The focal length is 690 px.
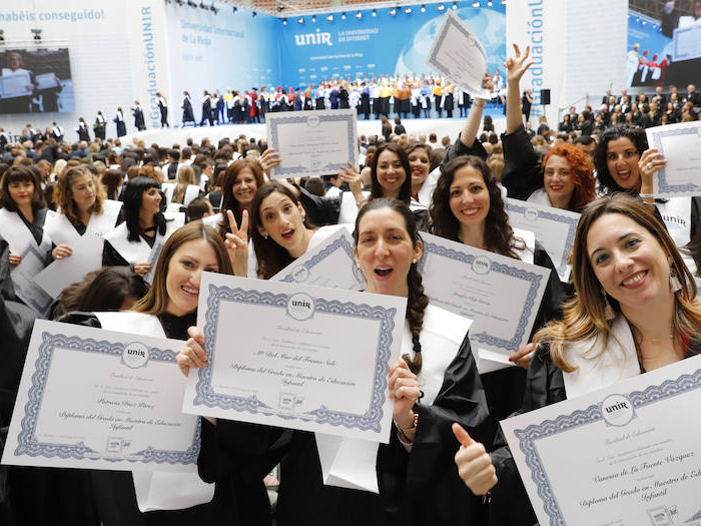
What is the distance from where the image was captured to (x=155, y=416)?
2118 millimetres

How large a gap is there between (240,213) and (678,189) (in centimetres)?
284

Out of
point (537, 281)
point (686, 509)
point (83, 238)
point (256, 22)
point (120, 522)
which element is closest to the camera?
point (686, 509)

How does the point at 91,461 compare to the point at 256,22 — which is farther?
the point at 256,22

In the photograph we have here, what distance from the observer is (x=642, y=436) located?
1.66 m

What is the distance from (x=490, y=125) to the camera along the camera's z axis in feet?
46.1

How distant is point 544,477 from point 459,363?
605mm

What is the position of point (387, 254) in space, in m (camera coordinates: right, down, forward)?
(0.13, -0.03, 2.40)

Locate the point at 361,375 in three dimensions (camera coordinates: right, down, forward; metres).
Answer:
(0.03, 0.32, 1.96)

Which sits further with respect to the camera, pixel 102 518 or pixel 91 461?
pixel 102 518

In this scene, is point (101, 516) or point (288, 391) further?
point (101, 516)

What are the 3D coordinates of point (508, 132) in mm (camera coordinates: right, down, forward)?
(1048, -864, 4578)

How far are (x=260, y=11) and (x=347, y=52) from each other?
4.87 meters

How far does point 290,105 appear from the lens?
95.8ft

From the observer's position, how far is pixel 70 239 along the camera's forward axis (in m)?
5.29

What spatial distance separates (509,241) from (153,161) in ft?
27.5

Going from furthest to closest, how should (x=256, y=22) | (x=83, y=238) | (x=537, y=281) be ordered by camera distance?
(x=256, y=22) → (x=83, y=238) → (x=537, y=281)

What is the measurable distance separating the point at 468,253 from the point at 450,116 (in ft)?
81.0

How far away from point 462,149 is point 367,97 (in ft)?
80.8

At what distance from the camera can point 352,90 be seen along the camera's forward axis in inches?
1151

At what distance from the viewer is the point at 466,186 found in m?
3.36

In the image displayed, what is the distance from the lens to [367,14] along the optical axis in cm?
3321

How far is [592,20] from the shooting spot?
22943 mm
